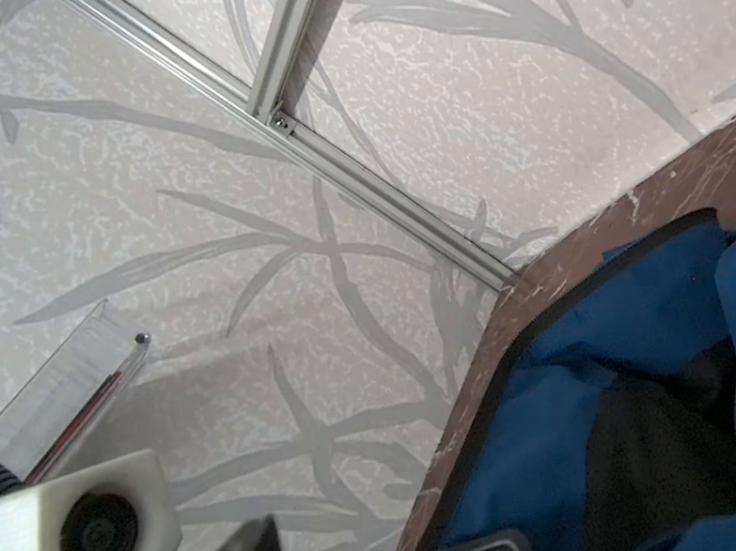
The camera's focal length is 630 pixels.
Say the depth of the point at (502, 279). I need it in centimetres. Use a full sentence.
In this image, the depth of the point at (502, 279) is roughly 90.0 centimetres.

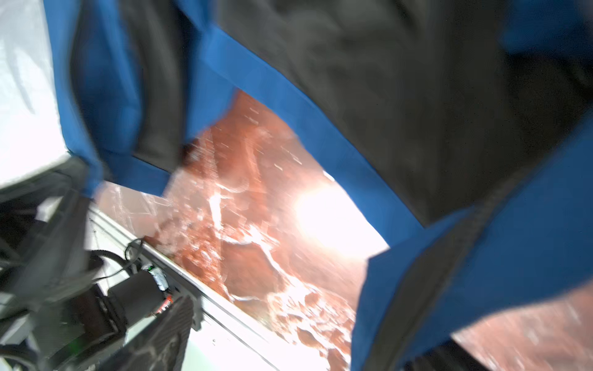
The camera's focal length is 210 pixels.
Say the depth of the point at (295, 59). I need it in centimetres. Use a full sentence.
In this image, the depth of the point at (295, 59) is roughly 13.3 centimetres.

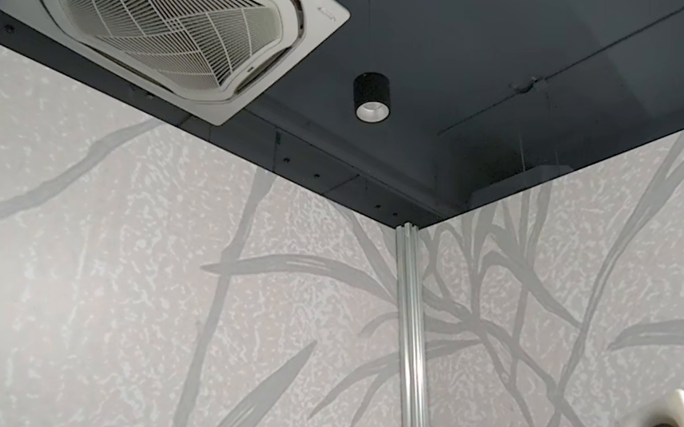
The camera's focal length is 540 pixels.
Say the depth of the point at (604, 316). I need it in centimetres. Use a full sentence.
In this image, the depth of the point at (604, 316) is roughly 71.1 centimetres.

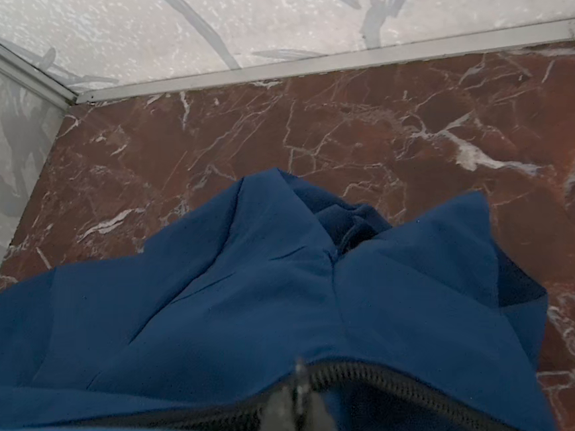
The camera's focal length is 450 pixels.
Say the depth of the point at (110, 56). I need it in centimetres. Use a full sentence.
In this image, the depth of the point at (110, 56) is roughly 66.4 centimetres.

